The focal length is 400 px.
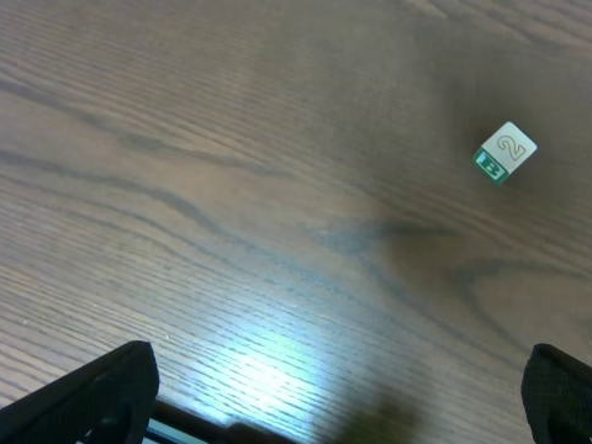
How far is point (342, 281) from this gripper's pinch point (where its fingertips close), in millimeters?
221

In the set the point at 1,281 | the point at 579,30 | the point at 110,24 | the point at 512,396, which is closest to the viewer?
the point at 512,396

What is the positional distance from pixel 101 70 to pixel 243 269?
0.747 feet

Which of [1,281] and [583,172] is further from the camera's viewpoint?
[1,281]

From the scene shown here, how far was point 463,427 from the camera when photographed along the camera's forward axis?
0.28 meters

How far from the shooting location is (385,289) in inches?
12.09

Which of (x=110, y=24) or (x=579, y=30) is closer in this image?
(x=579, y=30)

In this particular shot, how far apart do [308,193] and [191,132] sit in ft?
0.38

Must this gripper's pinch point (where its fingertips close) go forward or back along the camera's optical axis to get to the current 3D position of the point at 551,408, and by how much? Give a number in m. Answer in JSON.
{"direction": "back", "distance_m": 0.017}

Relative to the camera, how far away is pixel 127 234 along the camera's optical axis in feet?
1.14

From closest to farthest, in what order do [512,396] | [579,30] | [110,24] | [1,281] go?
1. [512,396]
2. [579,30]
3. [1,281]
4. [110,24]

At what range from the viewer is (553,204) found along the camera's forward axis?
0.30m

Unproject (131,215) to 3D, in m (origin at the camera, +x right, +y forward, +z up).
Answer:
(-0.137, 0.351, 0.006)

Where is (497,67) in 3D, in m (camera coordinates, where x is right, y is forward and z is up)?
(0.172, 0.324, 0.132)

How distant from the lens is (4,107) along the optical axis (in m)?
0.39

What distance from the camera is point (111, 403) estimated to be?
8.3cm

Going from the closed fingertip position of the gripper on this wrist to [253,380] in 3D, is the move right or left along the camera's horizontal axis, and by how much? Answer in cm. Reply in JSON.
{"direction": "left", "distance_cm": 4.1}

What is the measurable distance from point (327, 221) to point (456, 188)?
0.11m

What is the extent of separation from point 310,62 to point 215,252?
7.20 inches

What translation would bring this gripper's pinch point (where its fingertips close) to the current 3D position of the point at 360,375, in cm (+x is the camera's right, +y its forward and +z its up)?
(4.1, 20.4, -8.2)

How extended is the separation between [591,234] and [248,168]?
0.917 ft

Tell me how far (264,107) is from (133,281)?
7.14 inches

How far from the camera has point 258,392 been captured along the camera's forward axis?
0.31 meters

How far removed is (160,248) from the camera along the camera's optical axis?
0.34 m

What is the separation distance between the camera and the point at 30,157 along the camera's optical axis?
1.234 ft

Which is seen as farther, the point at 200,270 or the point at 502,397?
the point at 200,270

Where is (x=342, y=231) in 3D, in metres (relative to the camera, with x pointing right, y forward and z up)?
(0.038, 0.320, -0.007)
